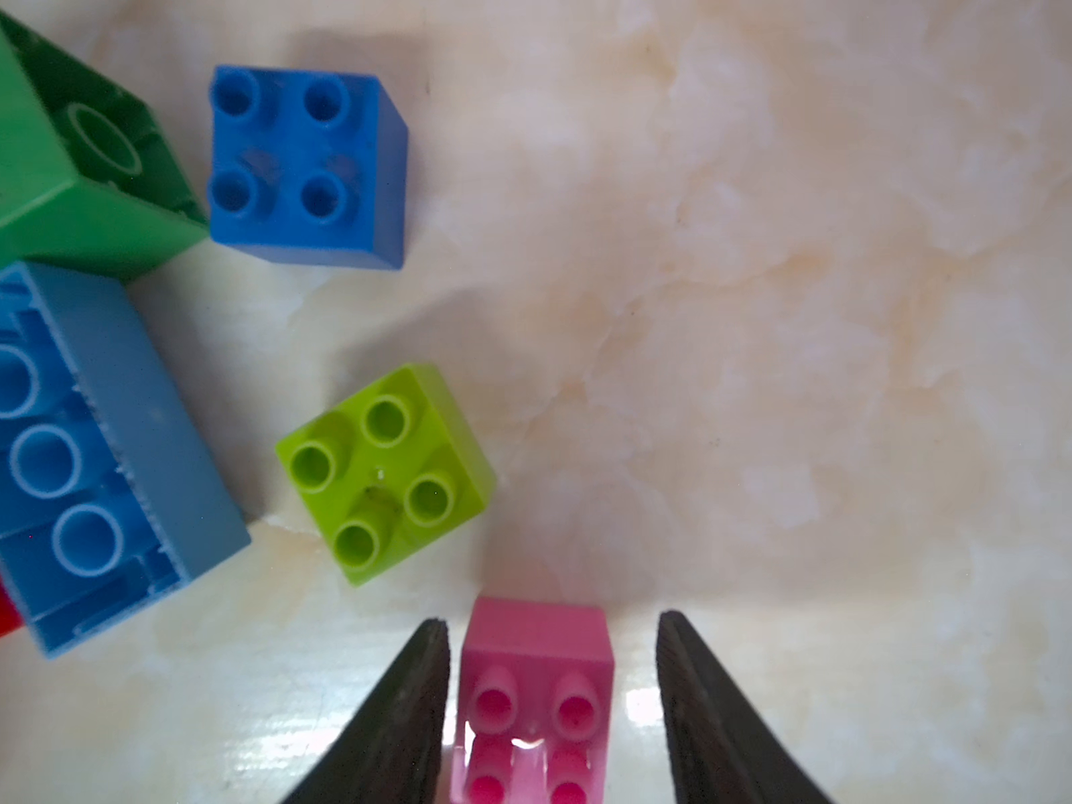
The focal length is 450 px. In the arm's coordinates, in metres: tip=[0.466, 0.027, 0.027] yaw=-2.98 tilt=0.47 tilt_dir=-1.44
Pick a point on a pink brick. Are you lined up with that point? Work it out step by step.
Pink brick: pixel (537, 660)
Where the gripper would land: (555, 643)
Error right in the image: about -0.003 m
Error up in the image: about -0.002 m
Image right, in the arm's axes = (cos(yaw), sin(yaw)) = (cos(-2.98), sin(-2.98)) = (-0.987, -0.161)
Image up, in the arm's axes = (-sin(yaw), cos(yaw)) = (0.161, -0.987)
Move = error right * image right + error up * image up = -0.003 * (-0.987, -0.161) + (-0.002) * (0.161, -0.987) = (0.003, 0.002) m
Goal = tip + move = (0.466, 0.027) + (0.003, 0.002) = (0.469, 0.029) m
Distance to move = sqrt(0.003^2 + 0.002^2) = 0.004 m
Lined up (within 0.02 m)? 0.004 < 0.02, so yes
